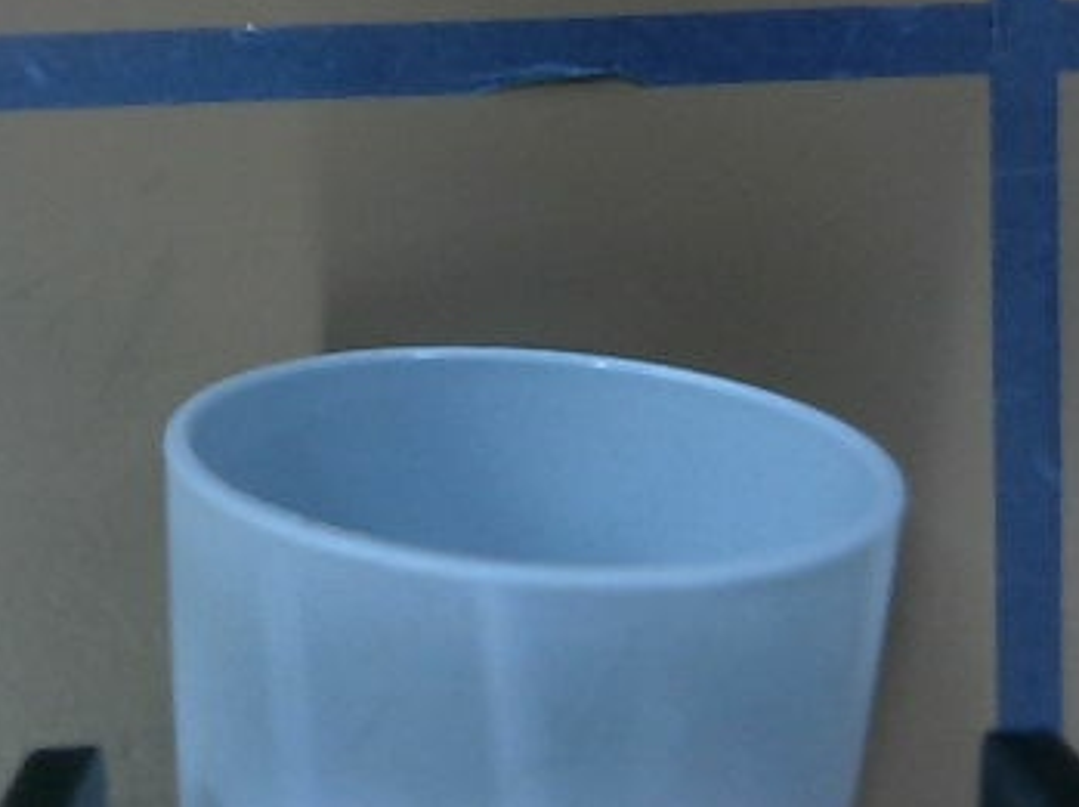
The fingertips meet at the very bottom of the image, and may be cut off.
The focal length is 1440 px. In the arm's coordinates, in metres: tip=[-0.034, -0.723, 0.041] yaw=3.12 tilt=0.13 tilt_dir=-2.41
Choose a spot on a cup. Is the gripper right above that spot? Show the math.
Cup: pixel (527, 715)
Spot straight below the gripper: (533, 772)
Gap right in the picture ≈ -0.003 m
Gap up in the picture ≈ 0.011 m
Picture right, in the arm's axes = (cos(yaw), sin(yaw)) = (cos(3.12), sin(3.12)) = (-1.000, 0.022)
Picture up, in the arm's axes = (-sin(yaw), cos(yaw)) = (-0.022, -1.000)
Move = gap right × picture right + gap up × picture up = -0.003 × (-1.000, 0.022) + 0.011 × (-0.022, -1.000) = (0.003, -0.011) m
New position = tip + move = (-0.034, -0.723) + (0.003, -0.011) = (-0.031, -0.734) m
Length of the move = √(0.003² + (-0.011)²) = 0.011 m
Lined up (within 0.02 m)? 0.011 < 0.02, so yes
